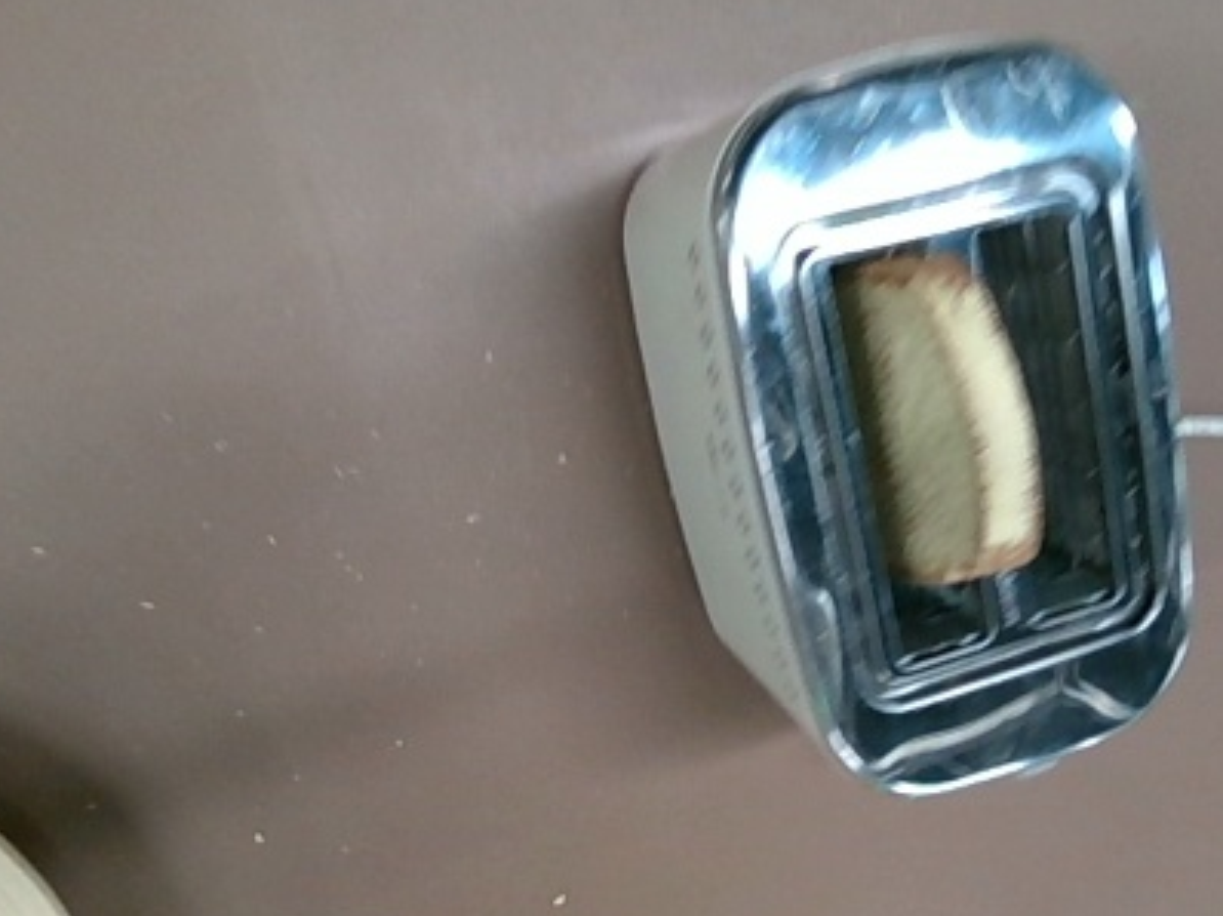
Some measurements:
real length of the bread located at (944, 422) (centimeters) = 10.5
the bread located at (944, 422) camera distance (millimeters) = 364
